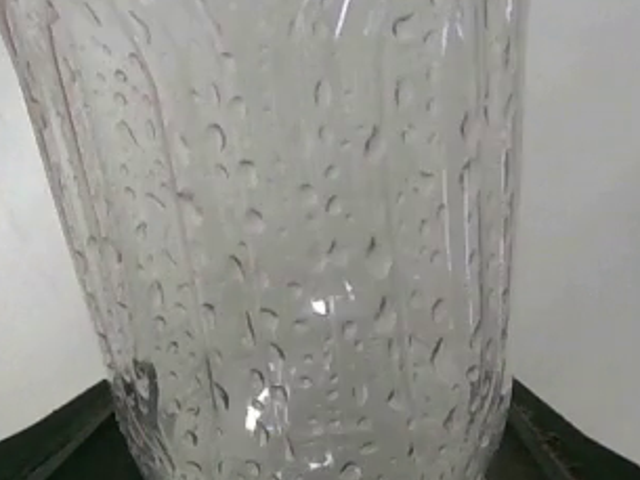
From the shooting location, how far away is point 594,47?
0.331 meters

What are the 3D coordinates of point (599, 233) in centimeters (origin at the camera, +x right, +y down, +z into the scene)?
(11.2, -0.2, 32.7)

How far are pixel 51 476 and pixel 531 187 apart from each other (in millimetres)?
258

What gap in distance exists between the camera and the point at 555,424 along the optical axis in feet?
0.361

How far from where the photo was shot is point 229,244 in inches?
3.74

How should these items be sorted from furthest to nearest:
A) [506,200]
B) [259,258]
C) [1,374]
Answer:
[506,200] → [1,374] → [259,258]

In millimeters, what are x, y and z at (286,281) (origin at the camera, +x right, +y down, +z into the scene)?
(-4, 5, 96)

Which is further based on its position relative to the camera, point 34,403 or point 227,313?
point 34,403

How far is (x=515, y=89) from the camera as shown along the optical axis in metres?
0.320

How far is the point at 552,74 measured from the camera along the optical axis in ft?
1.075

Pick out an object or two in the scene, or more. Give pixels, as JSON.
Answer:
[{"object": "clear bottle", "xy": [301, 202]}]

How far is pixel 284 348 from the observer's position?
0.100 m

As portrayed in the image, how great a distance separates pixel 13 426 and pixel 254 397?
214mm

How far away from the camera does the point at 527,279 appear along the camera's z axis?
0.321m

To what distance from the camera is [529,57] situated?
32.6 cm

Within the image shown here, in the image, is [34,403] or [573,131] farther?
[573,131]

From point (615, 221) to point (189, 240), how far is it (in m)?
0.269
